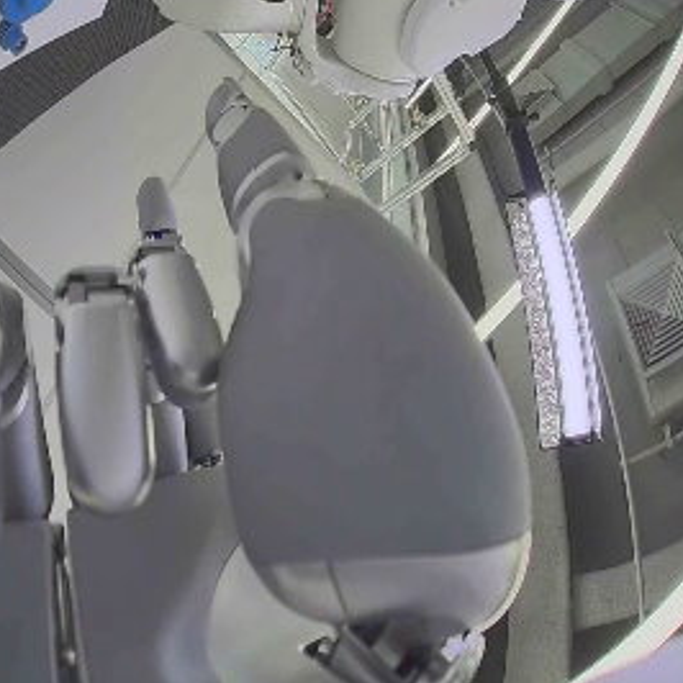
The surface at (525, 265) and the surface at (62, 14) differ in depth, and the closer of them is the surface at (62, 14).
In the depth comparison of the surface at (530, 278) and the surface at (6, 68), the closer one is the surface at (6, 68).
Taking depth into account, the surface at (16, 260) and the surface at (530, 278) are 129.9 cm apart.
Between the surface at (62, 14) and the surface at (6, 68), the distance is 7.3 cm.
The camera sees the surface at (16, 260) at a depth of 69.6 cm.
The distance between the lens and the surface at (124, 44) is 38.0 cm.
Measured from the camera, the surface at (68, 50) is 24.1 cm away.
